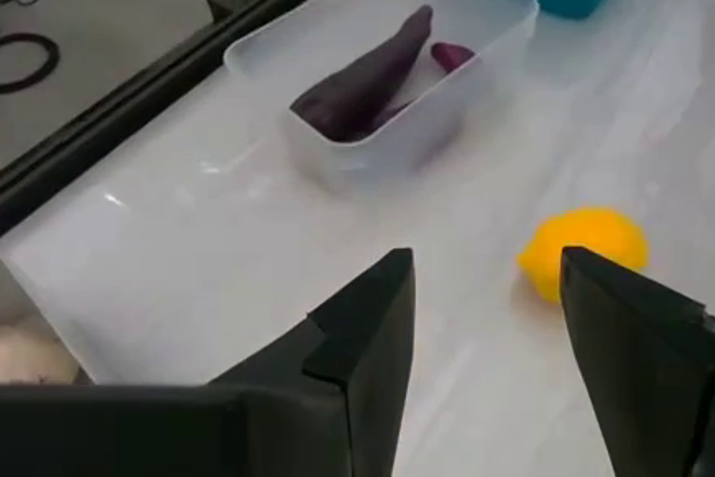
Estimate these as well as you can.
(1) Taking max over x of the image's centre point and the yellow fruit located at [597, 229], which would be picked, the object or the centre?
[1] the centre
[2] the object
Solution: [2]
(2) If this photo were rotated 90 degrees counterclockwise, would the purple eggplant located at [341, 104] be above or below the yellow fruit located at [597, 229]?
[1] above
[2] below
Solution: [2]
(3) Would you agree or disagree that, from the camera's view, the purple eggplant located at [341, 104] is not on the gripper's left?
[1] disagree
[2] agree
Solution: [1]
